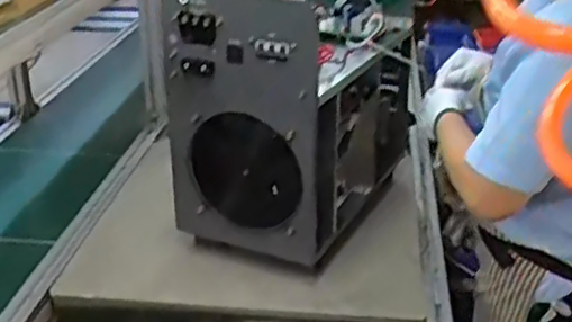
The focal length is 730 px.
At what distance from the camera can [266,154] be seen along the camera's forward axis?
1.139 m

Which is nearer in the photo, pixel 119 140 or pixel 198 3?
pixel 198 3

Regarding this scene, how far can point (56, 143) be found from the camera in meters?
1.696

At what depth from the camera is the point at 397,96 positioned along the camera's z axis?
4.915 ft

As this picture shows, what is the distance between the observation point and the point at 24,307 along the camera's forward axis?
117.6 cm

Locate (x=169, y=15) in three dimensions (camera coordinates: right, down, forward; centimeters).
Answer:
(-17.6, -22.0, 110.8)

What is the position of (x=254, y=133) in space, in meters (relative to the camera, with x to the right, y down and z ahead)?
(-0.049, -0.043, 1.136)

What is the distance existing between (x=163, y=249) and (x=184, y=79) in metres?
0.333

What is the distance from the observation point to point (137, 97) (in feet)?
6.080

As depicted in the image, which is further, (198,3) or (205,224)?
(205,224)

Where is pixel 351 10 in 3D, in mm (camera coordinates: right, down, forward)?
(121, -278, 1351)

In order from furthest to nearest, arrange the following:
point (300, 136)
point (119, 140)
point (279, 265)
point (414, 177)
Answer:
point (119, 140) → point (414, 177) → point (279, 265) → point (300, 136)

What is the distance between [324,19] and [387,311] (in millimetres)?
541

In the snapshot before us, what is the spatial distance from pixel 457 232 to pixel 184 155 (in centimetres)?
91.8

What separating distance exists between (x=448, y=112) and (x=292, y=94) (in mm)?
248

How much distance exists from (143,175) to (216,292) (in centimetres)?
38.7

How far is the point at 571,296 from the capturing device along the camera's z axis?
3.548 feet

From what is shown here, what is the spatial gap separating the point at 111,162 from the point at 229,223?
21.48 inches

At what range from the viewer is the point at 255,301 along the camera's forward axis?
1.185 m

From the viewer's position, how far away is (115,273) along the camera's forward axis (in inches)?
50.66

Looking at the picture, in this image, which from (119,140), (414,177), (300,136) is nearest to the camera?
(300,136)

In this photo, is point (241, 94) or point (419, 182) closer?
point (241, 94)

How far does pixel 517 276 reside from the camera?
1101 millimetres
